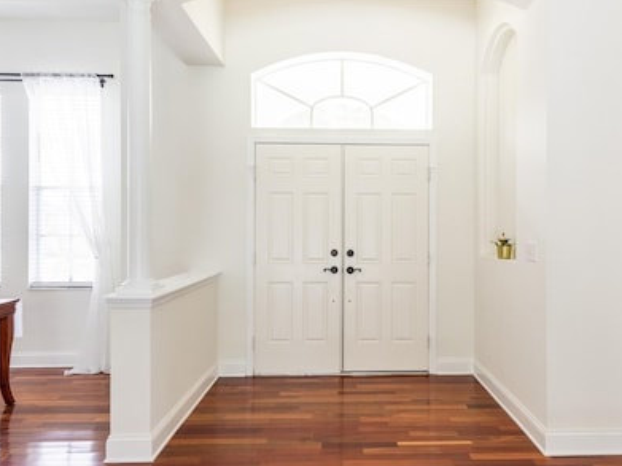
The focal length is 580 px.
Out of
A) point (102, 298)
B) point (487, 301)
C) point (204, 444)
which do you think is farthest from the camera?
point (102, 298)

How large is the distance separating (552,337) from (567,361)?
16 centimetres

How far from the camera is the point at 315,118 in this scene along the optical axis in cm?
540

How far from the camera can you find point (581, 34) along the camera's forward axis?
127 inches

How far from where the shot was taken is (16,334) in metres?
4.86

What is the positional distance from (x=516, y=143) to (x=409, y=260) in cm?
160

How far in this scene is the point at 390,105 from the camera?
210 inches

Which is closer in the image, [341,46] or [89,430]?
[89,430]

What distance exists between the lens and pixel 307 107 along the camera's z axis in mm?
5408

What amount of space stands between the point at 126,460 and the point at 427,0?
14.2 ft

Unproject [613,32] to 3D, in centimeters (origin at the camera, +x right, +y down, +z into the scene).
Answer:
(175, -116, 321)

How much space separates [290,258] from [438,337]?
60.2 inches

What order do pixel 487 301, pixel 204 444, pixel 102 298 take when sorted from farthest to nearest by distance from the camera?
pixel 102 298 > pixel 487 301 > pixel 204 444

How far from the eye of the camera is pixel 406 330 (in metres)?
5.24

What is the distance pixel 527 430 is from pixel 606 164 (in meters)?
1.71

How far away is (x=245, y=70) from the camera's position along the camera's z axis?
17.3 ft

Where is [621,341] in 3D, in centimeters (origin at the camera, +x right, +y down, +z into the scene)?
(179, 62, 316)

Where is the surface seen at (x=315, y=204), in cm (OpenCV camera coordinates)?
(6, -26, 531)

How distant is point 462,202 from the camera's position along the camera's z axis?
5.18 metres

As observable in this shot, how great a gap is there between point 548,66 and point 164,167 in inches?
110

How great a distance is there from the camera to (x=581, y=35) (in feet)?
10.6

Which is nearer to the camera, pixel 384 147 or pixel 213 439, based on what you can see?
pixel 213 439

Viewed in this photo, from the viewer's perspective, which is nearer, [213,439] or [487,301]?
[213,439]
